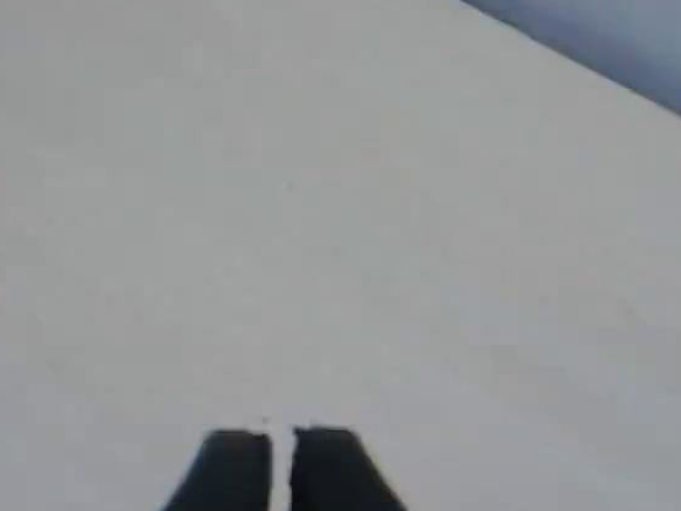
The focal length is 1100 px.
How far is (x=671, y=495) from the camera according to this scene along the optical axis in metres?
0.521

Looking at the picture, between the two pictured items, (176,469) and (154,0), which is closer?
(176,469)

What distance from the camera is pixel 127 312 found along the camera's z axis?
0.495 m

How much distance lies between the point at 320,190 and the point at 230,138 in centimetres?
5.6

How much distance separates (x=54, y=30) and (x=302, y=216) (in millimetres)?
177

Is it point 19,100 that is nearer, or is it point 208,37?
point 19,100

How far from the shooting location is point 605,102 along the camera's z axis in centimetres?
71.3

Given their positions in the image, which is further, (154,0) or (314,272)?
(154,0)

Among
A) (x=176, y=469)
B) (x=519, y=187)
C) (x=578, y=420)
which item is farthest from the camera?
(x=519, y=187)

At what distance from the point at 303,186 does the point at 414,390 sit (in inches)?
5.17

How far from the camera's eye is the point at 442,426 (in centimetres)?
50.8

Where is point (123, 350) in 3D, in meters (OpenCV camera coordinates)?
(-0.096, 0.042, 0.482)

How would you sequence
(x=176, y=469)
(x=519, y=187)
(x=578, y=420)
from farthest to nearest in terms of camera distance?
(x=519, y=187)
(x=578, y=420)
(x=176, y=469)

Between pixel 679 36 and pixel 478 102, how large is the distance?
0.473 feet

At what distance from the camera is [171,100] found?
1.953 ft

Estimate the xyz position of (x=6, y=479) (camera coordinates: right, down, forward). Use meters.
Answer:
(-0.131, 0.088, 0.425)

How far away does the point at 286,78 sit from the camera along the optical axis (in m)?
0.637

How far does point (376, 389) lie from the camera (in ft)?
1.675

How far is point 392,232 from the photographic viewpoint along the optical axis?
1.904 feet

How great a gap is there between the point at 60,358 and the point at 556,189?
31.0cm

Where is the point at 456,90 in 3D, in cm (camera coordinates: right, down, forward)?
(7.0, -10.0, 67.5)

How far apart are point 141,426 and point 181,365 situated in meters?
0.037

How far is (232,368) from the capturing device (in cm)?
49.3
